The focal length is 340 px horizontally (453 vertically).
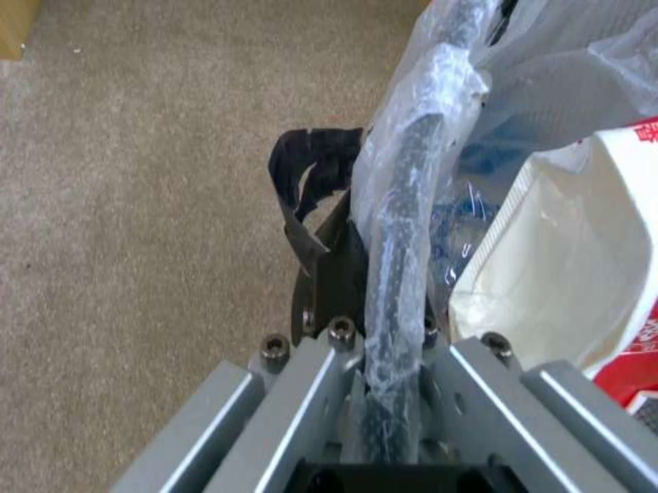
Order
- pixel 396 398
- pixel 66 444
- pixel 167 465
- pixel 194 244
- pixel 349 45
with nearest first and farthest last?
pixel 167 465, pixel 396 398, pixel 66 444, pixel 194 244, pixel 349 45

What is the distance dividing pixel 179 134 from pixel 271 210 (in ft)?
0.526

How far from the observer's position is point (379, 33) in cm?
62.3

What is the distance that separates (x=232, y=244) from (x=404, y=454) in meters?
0.389

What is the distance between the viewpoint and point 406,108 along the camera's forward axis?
0.119m

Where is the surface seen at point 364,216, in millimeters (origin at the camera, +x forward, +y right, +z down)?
(128, 14, -9)

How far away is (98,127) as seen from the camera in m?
0.471

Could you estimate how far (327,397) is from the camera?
8.7 cm

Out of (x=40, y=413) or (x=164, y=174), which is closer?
(x=40, y=413)

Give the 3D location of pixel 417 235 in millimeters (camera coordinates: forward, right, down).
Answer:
(102, 28, -3)

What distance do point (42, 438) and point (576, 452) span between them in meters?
0.463

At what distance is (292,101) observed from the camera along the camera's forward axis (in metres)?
0.539

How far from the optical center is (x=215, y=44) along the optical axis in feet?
1.804

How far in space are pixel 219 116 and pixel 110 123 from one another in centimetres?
15.1

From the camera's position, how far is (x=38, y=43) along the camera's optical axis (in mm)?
500

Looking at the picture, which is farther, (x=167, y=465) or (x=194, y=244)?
(x=194, y=244)

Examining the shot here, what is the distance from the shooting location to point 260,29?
0.575 metres

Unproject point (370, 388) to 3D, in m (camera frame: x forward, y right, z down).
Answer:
(0.095, 0.012, 0.030)

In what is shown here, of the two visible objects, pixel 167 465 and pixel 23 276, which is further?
pixel 23 276

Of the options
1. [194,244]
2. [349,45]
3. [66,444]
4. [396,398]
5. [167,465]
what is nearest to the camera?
[167,465]

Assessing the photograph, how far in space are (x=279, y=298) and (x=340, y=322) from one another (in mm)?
337

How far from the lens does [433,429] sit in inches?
3.78
